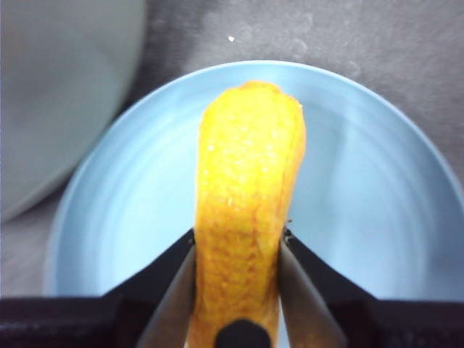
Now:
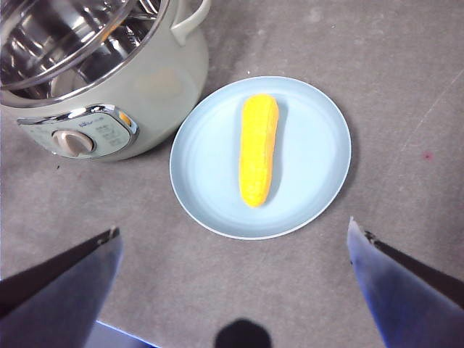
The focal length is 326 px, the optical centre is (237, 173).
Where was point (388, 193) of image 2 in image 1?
out of view
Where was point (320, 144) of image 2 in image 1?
[388, 234]
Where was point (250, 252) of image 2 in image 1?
out of view
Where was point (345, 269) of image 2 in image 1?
out of view
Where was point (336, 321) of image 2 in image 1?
out of view
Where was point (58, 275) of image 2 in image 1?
on the gripper
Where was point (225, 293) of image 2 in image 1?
out of view
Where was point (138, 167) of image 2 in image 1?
[8, 240]
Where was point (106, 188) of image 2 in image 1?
out of view
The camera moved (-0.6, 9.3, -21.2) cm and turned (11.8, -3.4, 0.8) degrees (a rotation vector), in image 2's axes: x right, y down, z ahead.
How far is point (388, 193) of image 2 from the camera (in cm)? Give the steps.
In image 1: out of view, so can't triangulate
Estimated depth ≈ 32.6 cm
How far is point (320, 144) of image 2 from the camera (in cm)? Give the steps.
In image 1: (388, 234)
Lens distortion: small
Corrected for the turn = (388, 234) rotated by (-11.8, 3.4, -0.8) degrees = (424, 308)
Parallax in y = 308 - 144 = 164 px
Pixels from centre = 308 - 173 = 135 px
Depth = (focal length · move down - pixels from centre · move ahead) / parallax = (326 · 9.3 - 135 · (-21.2)) / 164 = (3031.8 - (-2862)) / 164 = 5893.8 / 164 = 35.9 cm
